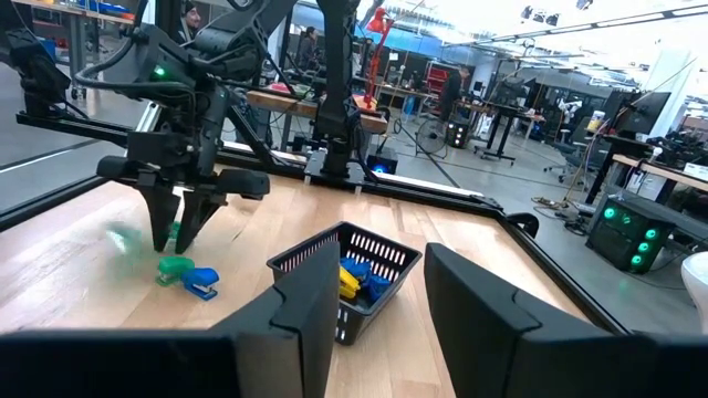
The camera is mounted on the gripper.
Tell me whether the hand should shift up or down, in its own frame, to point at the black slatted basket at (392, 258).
down
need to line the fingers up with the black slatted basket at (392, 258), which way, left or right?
right
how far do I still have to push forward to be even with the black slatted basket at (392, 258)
approx. 28.9 centimeters
